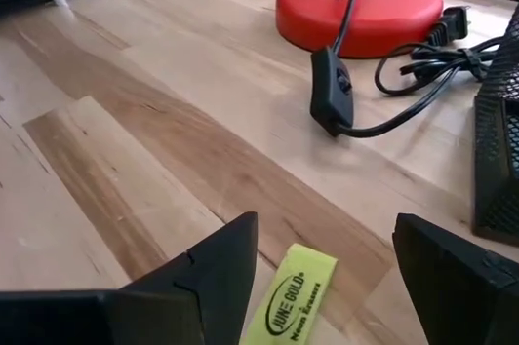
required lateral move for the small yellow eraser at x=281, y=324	left
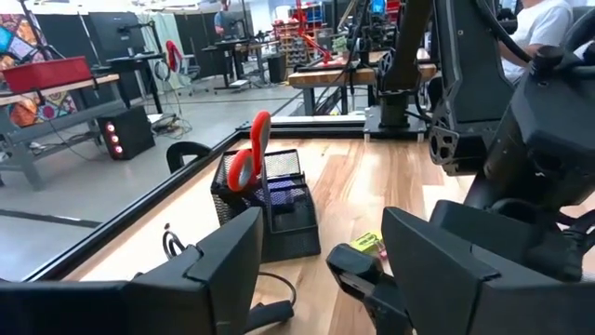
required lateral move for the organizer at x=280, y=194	left
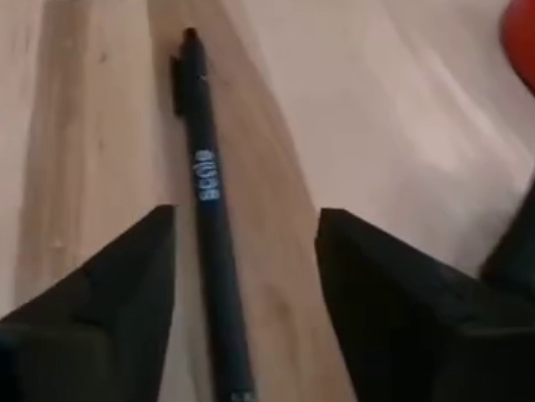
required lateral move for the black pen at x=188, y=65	left
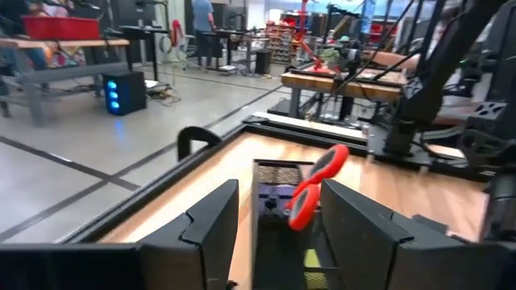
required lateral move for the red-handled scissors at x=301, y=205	right
